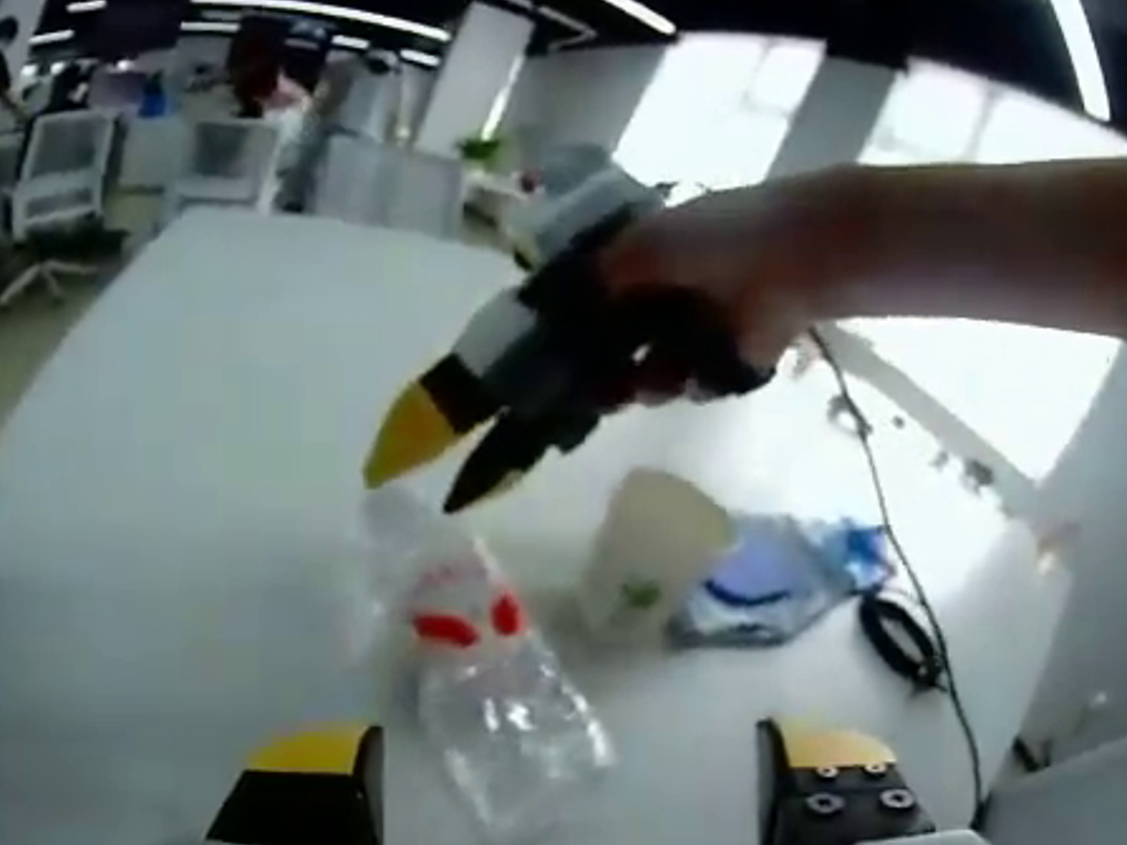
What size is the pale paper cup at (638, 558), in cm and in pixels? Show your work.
Actual size ≈ 9.7 cm
Endpoints: (585, 623), (698, 487)
Size in pixels = √((698 - 585)² + (623 - 487)²) = 177 px
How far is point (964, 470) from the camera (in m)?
1.399
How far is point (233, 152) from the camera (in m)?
1.585
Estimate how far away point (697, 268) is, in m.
0.190
